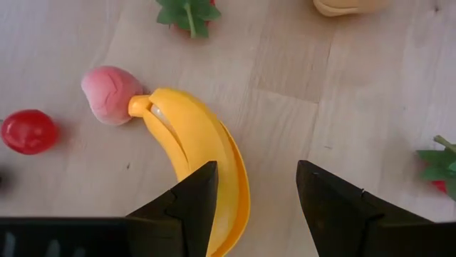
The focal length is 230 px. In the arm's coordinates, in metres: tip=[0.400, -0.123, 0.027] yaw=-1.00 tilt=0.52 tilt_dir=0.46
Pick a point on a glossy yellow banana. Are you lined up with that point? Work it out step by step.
Glossy yellow banana: at (196, 149)
Spot straight below the gripper: (248, 171)
Error right in the image ≈ -0.025 m
Error up in the image ≈ 0.010 m
Image right, in the arm's axes = (cos(yaw), sin(yaw)) = (cos(-1.00), sin(-1.00)) = (0.540, -0.841)
Image up, in the arm's axes = (-sin(yaw), cos(yaw)) = (0.841, 0.540)
Move = error right · image right + error up · image up = -0.025 · (0.540, -0.841) + 0.010 · (0.841, 0.540) = (-0.005, 0.026) m
Target = tip + move = (0.400, -0.123) + (-0.005, 0.026) = (0.395, -0.097) m
Distance to move = √((-0.005)² + 0.026²) = 0.026 m
Lined up (within 0.02 m)? 0.026 ≥ 0.02, so no
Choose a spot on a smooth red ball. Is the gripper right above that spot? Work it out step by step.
Smooth red ball: at (28, 131)
Spot straight below the gripper: (248, 171)
Error right in the image ≈ -0.115 m
Error up in the image ≈ 0.020 m
Image right, in the arm's axes = (cos(yaw), sin(yaw)) = (cos(-1.00), sin(-1.00)) = (0.540, -0.841)
Image up, in the arm's axes = (-sin(yaw), cos(yaw)) = (0.841, 0.540)
Move = error right · image right + error up · image up = -0.115 · (0.540, -0.841) + 0.020 · (0.841, 0.540) = (-0.045, 0.108) m
Target = tip + move = (0.400, -0.123) + (-0.045, 0.108) = (0.355, -0.015) m
Distance to move = √((-0.045)² + 0.108²) = 0.117 m
Lined up (within 0.02 m)? 0.117 ≥ 0.02, so no
